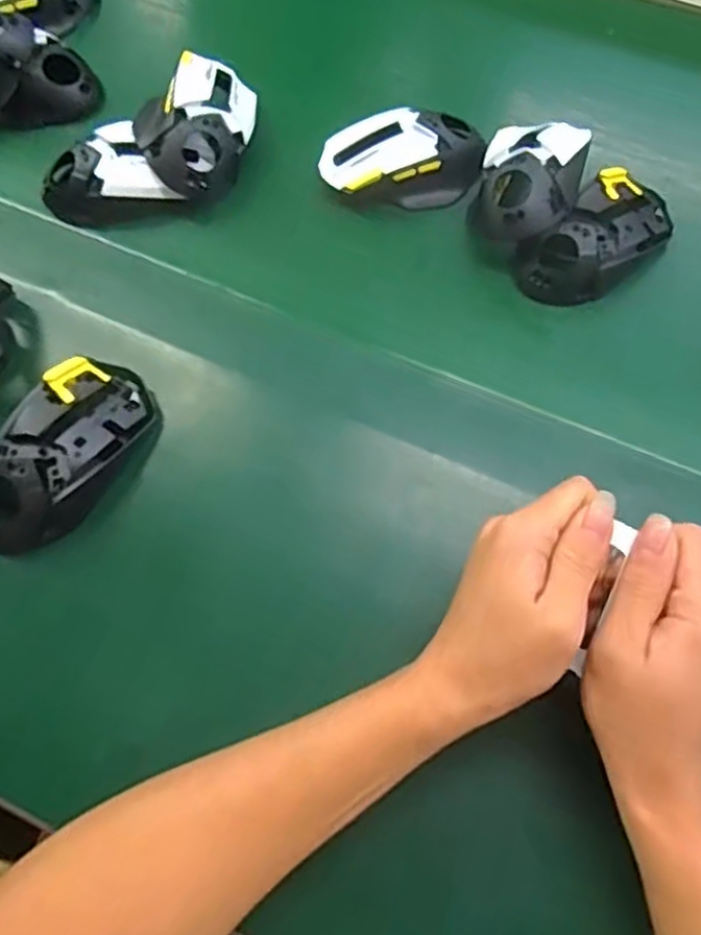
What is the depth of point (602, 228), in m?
0.498
